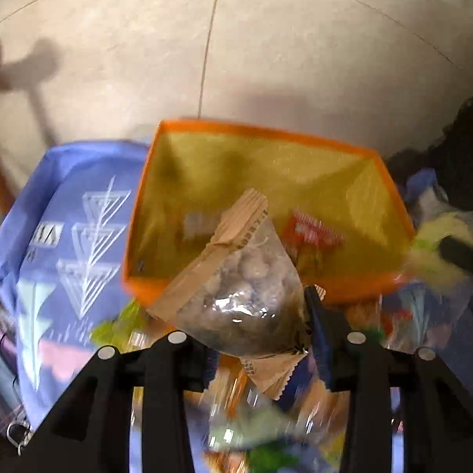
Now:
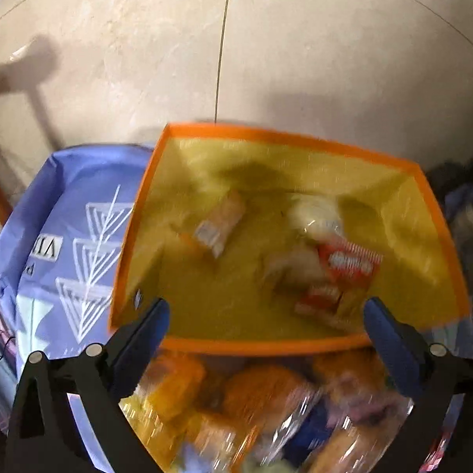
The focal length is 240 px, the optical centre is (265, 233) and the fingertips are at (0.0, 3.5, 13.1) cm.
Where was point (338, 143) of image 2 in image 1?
[307, 135]
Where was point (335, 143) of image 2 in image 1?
[304, 135]
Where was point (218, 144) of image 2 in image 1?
[204, 137]
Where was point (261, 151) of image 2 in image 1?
[240, 142]
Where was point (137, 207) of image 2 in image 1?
[139, 191]
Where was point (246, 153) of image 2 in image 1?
[227, 145]
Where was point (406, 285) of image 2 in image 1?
[369, 256]
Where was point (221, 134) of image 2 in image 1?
[206, 129]
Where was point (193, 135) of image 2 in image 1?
[183, 130]
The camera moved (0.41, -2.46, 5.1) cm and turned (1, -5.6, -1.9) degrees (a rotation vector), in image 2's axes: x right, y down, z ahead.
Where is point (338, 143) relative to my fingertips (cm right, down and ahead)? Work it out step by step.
Same point in image 1: (307, 135)
Lens distortion: too large to triangulate
Depth by eye ≈ 26.5 cm
Right of the camera ≈ 8.8 cm
Down from the camera ≈ -10.8 cm
From the fingertips = (right, down, depth) - fingertips = (8.8, -10.8, 26.5) - (0.0, 3.5, 13.1) = (8.8, -14.3, 13.4) cm
Between the fingers? no
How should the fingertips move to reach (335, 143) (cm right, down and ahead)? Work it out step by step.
Same point in image 1: (304, 135)
Lens distortion: small
Corrected for the turn = (304, 135) rotated by (-1, 5.6, 1.9) degrees = (331, 140)
Disparity in x = 331 - 335 = -4 px, too small to triangulate
Depth by eye ≈ 26.4 cm
Right of the camera ≈ 8.4 cm
Down from the camera ≈ -10.8 cm
From the fingertips = (right, down, depth) - fingertips = (8.4, -10.8, 26.4) - (0.0, 3.5, 13.1) = (8.4, -14.3, 13.3) cm
Between the fingers? no
